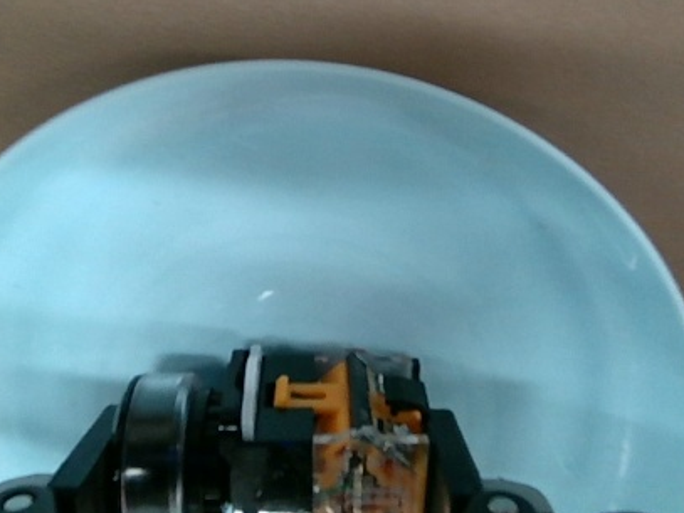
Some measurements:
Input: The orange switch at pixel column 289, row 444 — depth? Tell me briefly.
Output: The orange switch at pixel column 289, row 444 sits about 5.2 inches away.
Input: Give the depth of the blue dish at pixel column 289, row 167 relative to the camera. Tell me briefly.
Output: Depth: 5.6 inches.
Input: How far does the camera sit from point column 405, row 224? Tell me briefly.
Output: The depth is 5.8 inches.
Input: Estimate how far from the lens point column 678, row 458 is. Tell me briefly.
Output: Approximately 5.9 inches.
